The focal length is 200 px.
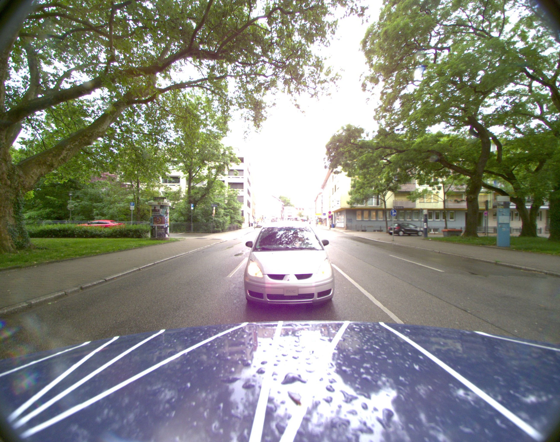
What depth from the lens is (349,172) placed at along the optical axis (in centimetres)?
2038

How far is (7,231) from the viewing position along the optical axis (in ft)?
22.7

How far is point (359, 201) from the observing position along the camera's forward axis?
25.5 meters

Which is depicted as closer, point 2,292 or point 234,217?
point 2,292

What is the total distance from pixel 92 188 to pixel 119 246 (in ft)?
81.2

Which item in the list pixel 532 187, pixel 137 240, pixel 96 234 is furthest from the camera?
pixel 96 234

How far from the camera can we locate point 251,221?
206 feet

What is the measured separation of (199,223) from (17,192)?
17775mm

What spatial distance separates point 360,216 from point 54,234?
123ft

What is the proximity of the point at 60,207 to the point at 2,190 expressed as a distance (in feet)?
87.5

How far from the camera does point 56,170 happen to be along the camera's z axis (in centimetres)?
852

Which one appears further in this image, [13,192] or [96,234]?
[96,234]

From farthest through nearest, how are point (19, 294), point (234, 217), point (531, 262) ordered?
point (234, 217) > point (531, 262) > point (19, 294)

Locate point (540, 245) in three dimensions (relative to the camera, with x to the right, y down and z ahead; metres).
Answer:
(14.10, 1.19, 10.70)

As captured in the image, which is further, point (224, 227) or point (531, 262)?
point (224, 227)

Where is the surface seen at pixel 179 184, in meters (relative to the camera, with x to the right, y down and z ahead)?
(-20.28, -7.65, 39.23)

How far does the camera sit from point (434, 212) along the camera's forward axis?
115 feet

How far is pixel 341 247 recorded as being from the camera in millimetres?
12245

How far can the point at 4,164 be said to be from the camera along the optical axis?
6859 mm

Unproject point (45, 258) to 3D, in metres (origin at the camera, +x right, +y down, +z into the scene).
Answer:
(-8.48, 1.28, 7.09)

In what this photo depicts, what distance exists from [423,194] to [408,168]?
39.4 ft

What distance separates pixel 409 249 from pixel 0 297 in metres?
16.1

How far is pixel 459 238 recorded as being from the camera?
14.1 metres
